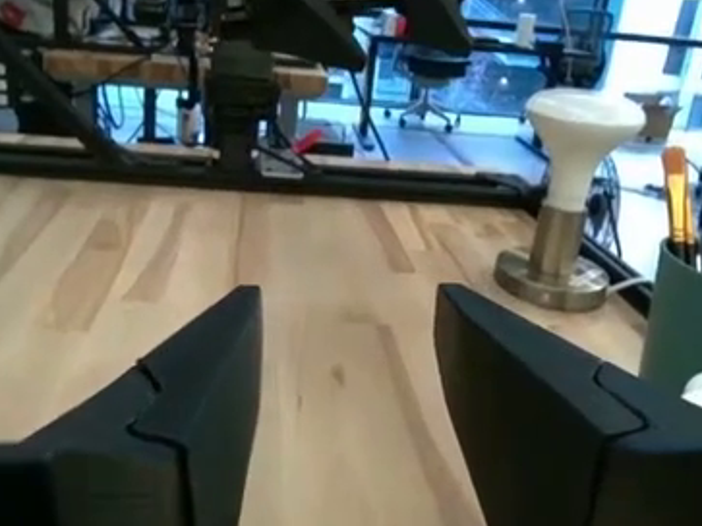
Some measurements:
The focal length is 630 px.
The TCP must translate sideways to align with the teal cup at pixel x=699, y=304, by 8 inches to the right.
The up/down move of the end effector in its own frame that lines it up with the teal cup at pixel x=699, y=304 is 4 inches down.
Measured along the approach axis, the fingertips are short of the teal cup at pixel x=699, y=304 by 7 inches.
